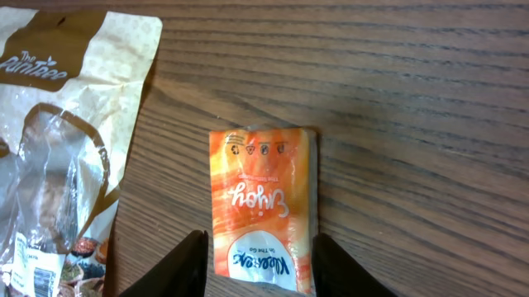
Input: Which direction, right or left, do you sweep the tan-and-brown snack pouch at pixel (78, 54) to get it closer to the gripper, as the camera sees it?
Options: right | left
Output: right
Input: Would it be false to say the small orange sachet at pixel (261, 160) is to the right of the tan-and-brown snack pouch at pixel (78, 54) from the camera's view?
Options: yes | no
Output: no
